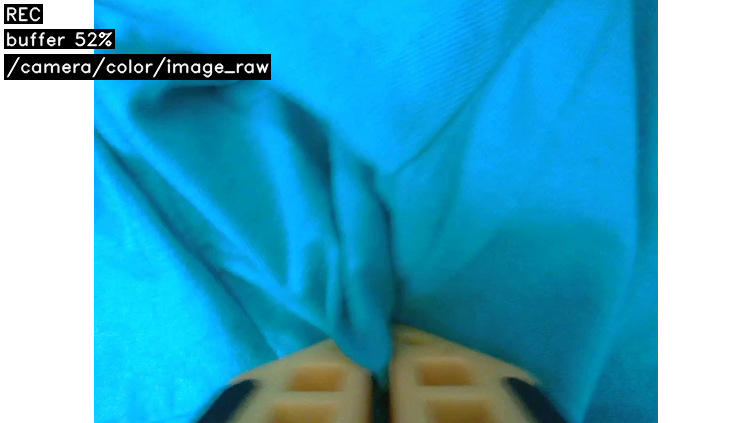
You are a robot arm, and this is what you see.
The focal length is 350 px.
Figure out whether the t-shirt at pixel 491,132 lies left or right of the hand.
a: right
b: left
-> a: right
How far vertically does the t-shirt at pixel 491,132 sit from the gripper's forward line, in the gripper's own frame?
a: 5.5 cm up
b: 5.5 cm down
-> a: 5.5 cm up
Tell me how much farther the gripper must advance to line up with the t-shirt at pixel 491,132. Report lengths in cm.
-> 0.6 cm
